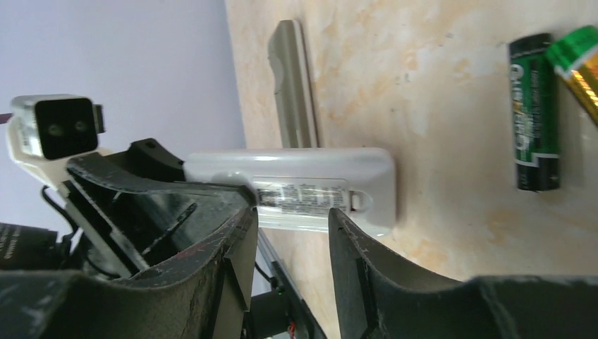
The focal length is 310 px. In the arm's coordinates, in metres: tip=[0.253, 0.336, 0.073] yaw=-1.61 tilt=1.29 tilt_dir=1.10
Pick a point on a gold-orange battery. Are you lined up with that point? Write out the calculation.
Gold-orange battery: pixel (572, 54)
Where the gripper would land if it went straight down: (360, 201)
Gap right in the image ~ 0.067 m
Gap up in the image ~ 0.078 m
Image right, in the arm's axes = (cos(yaw), sin(yaw)) = (cos(-1.61), sin(-1.61)) = (-0.039, -0.999)
Image up, in the arm's axes = (-sin(yaw), cos(yaw)) = (0.999, -0.039)
Move = gap right * image right + gap up * image up = 0.067 * (-0.039, -0.999) + 0.078 * (0.999, -0.039) = (0.075, -0.070) m
New position = tip + move = (0.253, 0.336) + (0.075, -0.070) = (0.328, 0.266) m
Length of the move = sqrt(0.075**2 + (-0.070)**2) = 0.103 m
Lined up (within 0.02 m)? 0.103 >= 0.02, so no
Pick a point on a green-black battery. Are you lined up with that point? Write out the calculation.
Green-black battery: pixel (532, 77)
Where the gripper would land if it went straight down: (360, 201)
Gap right in the image ~ 0.059 m
Gap up in the image ~ 0.071 m
Image right, in the arm's axes = (cos(yaw), sin(yaw)) = (cos(-1.61), sin(-1.61)) = (-0.039, -0.999)
Image up, in the arm's axes = (-sin(yaw), cos(yaw)) = (0.999, -0.039)
Move = gap right * image right + gap up * image up = 0.059 * (-0.039, -0.999) + 0.071 * (0.999, -0.039) = (0.069, -0.062) m
New position = tip + move = (0.253, 0.336) + (0.069, -0.062) = (0.322, 0.274) m
Length of the move = sqrt(0.069**2 + (-0.062)**2) = 0.093 m
Lined up (within 0.02 m)? 0.093 >= 0.02, so no
